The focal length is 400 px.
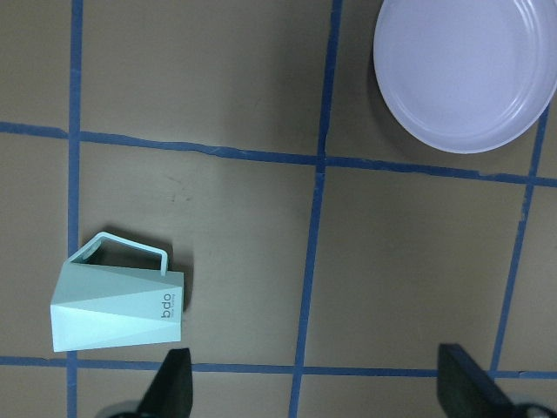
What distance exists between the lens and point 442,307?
469 millimetres

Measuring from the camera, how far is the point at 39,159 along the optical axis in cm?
38.7

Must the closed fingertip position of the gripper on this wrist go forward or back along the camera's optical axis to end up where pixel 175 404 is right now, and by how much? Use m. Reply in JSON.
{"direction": "back", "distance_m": 0.035}

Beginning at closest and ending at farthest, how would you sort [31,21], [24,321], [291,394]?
[31,21] < [24,321] < [291,394]

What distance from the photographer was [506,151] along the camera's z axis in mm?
444

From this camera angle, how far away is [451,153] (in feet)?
1.431

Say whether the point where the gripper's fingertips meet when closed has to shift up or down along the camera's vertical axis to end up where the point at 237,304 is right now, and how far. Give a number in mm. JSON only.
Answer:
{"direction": "down", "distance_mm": 44}

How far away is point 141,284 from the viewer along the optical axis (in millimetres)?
366

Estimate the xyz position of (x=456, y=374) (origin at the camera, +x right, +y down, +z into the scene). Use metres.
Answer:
(0.056, 0.052, 0.128)

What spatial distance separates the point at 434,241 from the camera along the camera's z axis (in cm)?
45.3

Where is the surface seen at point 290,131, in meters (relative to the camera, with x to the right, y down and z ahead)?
(0.010, -0.081, 0.411)

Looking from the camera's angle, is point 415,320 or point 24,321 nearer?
point 24,321

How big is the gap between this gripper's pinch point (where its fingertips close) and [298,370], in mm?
326

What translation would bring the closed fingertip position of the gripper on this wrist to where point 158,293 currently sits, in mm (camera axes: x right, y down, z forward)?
(-123, 17, 205)

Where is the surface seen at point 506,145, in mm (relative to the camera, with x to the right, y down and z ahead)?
(248, -71, 442)

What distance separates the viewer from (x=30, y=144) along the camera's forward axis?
38.3cm

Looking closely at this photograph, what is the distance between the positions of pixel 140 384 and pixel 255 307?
0.151 meters

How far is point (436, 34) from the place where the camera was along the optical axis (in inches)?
15.96

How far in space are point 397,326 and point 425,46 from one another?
306 millimetres

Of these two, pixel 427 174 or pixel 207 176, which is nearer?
pixel 207 176

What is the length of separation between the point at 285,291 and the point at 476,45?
1.064 feet

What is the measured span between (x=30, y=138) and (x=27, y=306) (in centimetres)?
17.0

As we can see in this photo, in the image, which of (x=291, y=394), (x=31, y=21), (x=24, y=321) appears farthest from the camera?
(x=291, y=394)

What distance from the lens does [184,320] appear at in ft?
1.422

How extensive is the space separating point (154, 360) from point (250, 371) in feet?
0.346

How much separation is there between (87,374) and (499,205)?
0.489 metres
